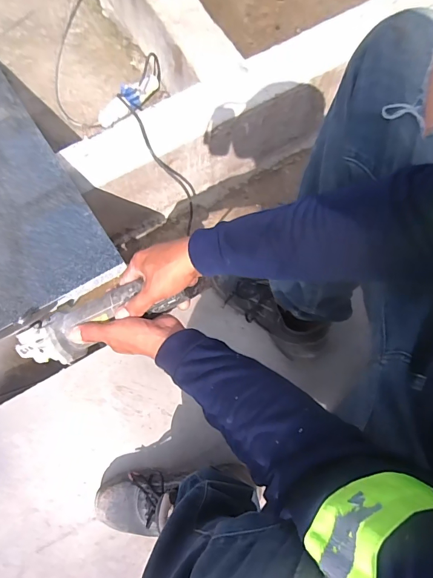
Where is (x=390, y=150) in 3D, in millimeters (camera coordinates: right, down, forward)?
(183, -141, 448)

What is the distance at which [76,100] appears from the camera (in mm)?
1142

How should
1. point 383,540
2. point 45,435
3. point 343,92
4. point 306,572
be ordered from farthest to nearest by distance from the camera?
point 45,435, point 343,92, point 306,572, point 383,540

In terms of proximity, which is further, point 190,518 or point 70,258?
point 70,258

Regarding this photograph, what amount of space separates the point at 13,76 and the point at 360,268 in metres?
1.216

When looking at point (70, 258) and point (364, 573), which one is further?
point (70, 258)

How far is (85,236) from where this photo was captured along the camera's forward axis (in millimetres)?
638

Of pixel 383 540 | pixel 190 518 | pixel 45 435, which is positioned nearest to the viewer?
pixel 383 540

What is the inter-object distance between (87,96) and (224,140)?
49.5cm

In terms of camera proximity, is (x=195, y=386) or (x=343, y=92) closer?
(x=195, y=386)

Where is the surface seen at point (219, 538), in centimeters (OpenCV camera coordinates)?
(0.1, 20.6, 28.5)

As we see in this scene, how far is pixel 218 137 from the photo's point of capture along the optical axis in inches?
35.71

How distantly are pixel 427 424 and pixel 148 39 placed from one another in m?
1.147

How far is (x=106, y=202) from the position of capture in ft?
3.201

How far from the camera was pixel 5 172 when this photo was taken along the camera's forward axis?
31.01 inches

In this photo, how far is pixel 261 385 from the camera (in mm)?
384

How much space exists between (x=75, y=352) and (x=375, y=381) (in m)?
0.396

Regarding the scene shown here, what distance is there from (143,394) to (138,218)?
49.3cm

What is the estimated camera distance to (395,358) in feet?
1.338

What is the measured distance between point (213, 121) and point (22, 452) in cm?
79.0

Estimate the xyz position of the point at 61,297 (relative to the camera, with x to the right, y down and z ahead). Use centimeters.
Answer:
(-24.4, 2.1, 57.1)

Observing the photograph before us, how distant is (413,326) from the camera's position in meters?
0.412

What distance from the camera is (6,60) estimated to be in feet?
3.884
